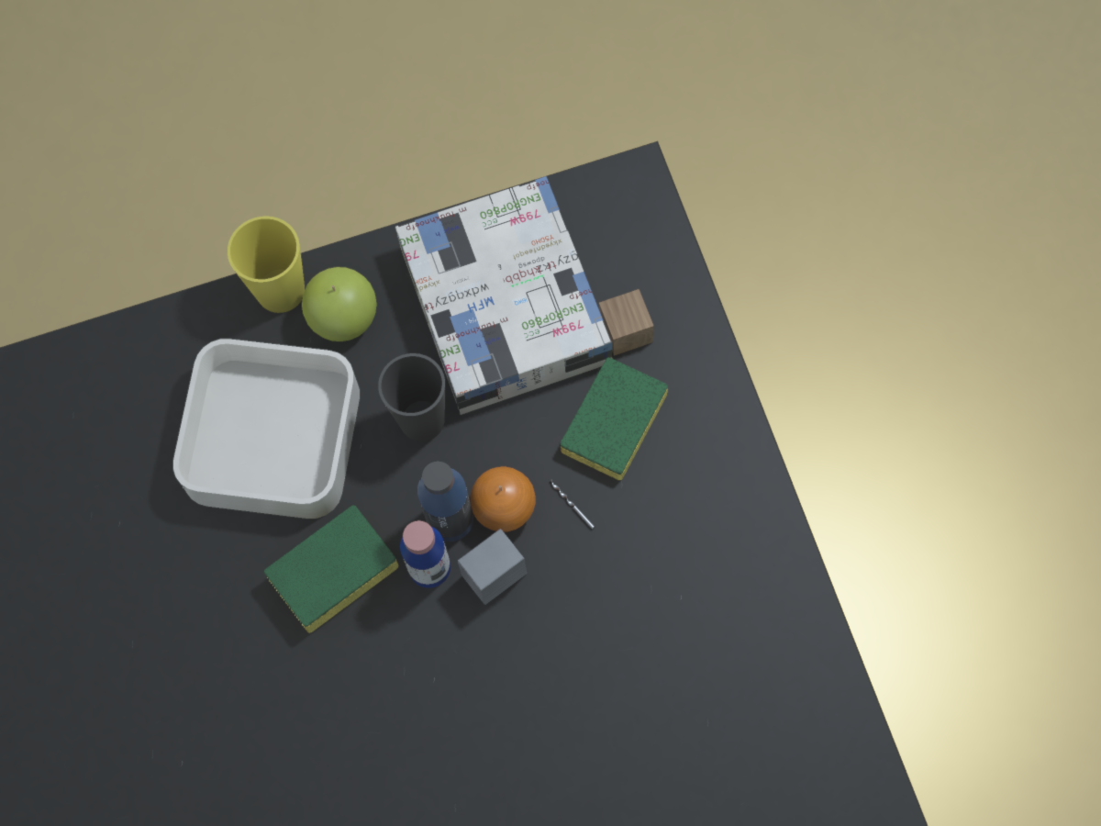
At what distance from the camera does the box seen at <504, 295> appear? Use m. 2.06
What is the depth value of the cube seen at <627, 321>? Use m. 2.06
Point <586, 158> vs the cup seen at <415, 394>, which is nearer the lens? cup seen at <415, 394>
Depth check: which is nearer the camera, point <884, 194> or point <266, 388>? point <266, 388>
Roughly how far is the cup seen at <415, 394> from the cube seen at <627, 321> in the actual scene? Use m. 0.23
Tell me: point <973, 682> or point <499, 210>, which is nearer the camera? point <499, 210>
